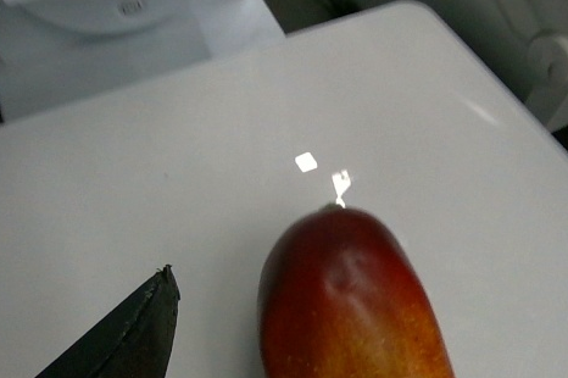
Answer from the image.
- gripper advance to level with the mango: 2 cm.
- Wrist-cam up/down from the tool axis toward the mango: Down.
